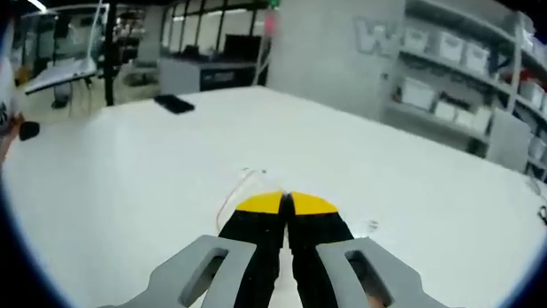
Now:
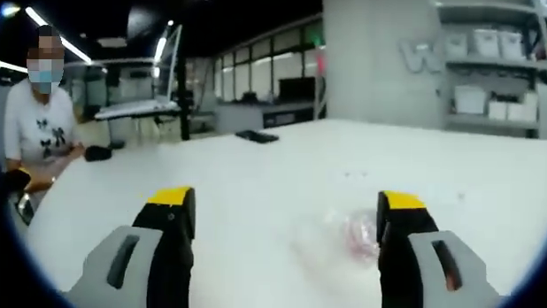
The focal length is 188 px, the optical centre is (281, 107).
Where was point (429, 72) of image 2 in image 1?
[380, 55]
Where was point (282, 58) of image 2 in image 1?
[234, 14]
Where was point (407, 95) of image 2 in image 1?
[353, 72]
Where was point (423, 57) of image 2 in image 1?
[377, 40]
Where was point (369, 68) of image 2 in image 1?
[319, 38]
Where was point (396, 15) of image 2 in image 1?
out of view
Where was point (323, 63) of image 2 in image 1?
[272, 26]
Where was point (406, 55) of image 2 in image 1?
[360, 34]
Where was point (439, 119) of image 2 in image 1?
[380, 101]
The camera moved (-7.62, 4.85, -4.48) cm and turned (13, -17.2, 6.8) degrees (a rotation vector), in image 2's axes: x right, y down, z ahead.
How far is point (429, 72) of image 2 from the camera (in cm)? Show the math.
Same point in image 1: (380, 55)
Lens distortion: too large to triangulate
Estimated depth ~ 183.1 cm
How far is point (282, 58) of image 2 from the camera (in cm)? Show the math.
Same point in image 1: (234, 14)
Lens distortion: too large to triangulate
Estimated depth ~ 440.2 cm
